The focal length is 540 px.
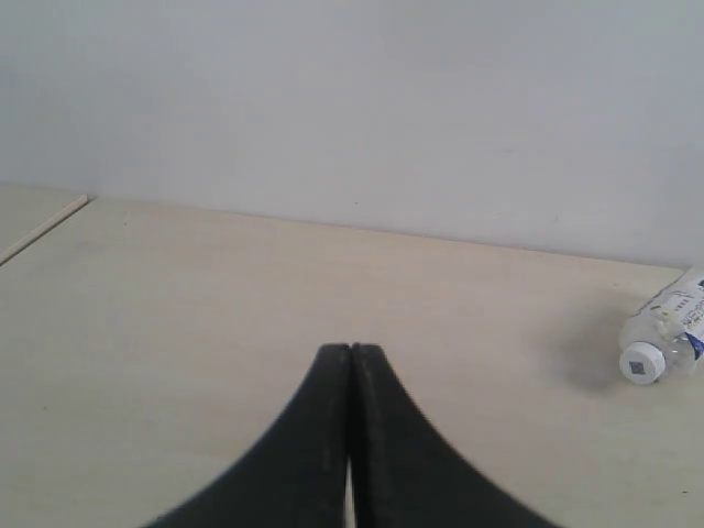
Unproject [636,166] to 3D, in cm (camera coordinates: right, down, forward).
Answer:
(32.0, -8.2, 61.2)

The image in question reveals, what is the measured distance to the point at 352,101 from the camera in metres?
0.61

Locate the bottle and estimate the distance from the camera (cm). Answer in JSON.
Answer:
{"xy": [660, 336], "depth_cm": 44.7}

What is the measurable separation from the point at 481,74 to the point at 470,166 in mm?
106

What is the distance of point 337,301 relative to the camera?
21.21 inches

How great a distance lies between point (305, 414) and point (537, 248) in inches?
25.36

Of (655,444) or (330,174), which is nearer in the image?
(655,444)

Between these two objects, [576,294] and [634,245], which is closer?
[576,294]

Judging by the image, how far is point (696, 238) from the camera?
25.53 inches

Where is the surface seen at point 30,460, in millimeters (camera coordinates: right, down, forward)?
(-204, 141, 349)

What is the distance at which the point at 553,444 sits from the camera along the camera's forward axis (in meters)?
0.40

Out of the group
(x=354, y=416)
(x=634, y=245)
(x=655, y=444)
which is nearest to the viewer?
(x=354, y=416)

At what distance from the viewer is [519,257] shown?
0.66 metres

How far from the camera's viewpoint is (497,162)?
0.63m

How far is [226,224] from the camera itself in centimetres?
67.4

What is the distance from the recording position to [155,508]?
12.86 inches

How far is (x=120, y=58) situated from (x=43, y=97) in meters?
0.12

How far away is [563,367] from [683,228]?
0.966ft
